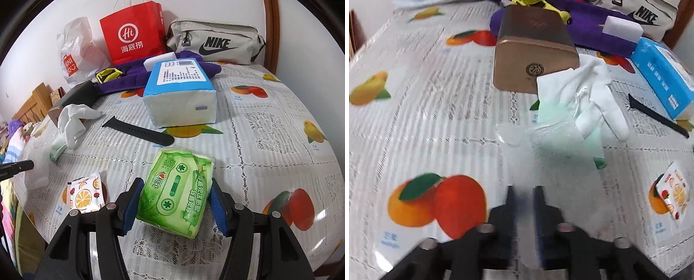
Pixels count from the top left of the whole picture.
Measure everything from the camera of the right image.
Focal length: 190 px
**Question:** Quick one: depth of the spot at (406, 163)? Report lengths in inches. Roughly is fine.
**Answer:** Roughly 6 inches.

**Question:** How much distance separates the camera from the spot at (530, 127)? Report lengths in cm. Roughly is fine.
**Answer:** Roughly 17 centimetres from the viewpoint.

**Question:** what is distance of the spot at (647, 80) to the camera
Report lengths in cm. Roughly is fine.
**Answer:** That's 27 centimetres.

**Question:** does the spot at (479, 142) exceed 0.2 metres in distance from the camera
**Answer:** No

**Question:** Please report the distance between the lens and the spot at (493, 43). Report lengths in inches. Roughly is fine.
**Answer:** About 10 inches.

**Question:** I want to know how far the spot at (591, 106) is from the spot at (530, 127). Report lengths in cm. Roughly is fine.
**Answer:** 6 centimetres

